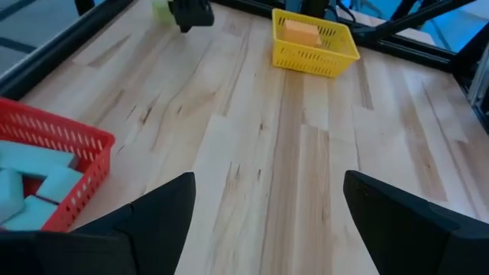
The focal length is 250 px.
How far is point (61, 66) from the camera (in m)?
0.346
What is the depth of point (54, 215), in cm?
18.5
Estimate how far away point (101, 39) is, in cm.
39.7
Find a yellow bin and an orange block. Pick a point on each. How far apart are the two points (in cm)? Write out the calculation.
Yellow bin: pixel (325, 60), depth ≈ 42.7 cm
Orange block: pixel (301, 33), depth ≈ 42.8 cm
Difference across the image ≈ 6.3 cm
Depth difference = 42.8 − 42.7 = 0.1 cm
Total distance = √(difference across the image² + depth difference²) = √(6.3² + 0.1²) = 6.3 cm
